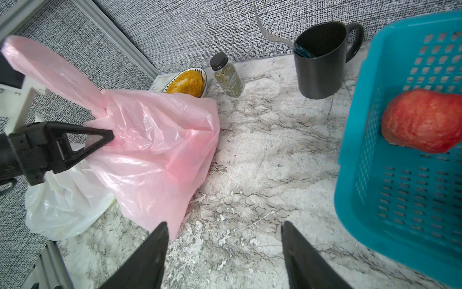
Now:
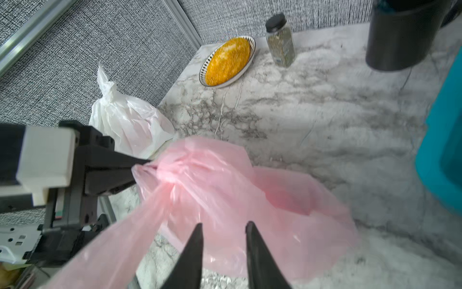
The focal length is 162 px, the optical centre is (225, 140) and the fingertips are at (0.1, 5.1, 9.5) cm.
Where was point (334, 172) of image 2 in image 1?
[286, 200]
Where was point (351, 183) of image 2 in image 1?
[301, 209]
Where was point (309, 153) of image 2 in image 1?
[264, 182]
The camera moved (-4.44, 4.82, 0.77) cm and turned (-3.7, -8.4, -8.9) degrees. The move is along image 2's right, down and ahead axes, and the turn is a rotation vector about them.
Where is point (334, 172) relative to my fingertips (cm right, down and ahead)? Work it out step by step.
In image 1: (286, 200)
Lens distortion: small
With the camera's turn undone = (286, 200) rotated by (3.7, 8.4, 8.9) degrees = (303, 203)
Shift in x = 303 - 334 = -31 px
Pixels from centre = 303 - 225 = 78 px
Depth = (focal length * move right - pixels from centre * move ahead) / shift = (162 * (-4.44) - 78 * 0.77) / (-31) = (-719.28 - 60.06) / (-31) = -779.34 / (-31) = 25.1 cm
Right of the camera ≈ 17.1 cm
Down from the camera ≈ 4.8 cm
Offset = (right, down, depth) - fingertips = (17.1, 4.8, 25.1) - (0.1, 5.1, 9.5) = (17.0, -0.3, 15.6) cm
Would the fingertips close on that exact spot? no
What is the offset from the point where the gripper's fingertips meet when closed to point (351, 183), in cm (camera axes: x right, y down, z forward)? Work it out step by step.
In image 1: (301, 209)
Lens distortion: small
With the camera's turn undone = (301, 209) rotated by (3.7, 8.4, 8.9) degrees = (318, 215)
Shift in x = 318 - 351 = -33 px
Pixels from centre = 318 - 225 = 93 px
Depth = (focal length * move right - pixels from centre * move ahead) / shift = (162 * (-4.44) - 93 * 0.77) / (-33) = (-719.28 - 71.61) / (-33) = -790.89 / (-33) = 24.0 cm
Right of the camera ≈ 18.9 cm
Down from the camera ≈ 6.1 cm
Offset = (right, down, depth) - fingertips = (18.9, 6.1, 24.0) - (0.1, 5.1, 9.5) = (18.8, 1.0, 14.5) cm
Would the fingertips close on that exact spot? no
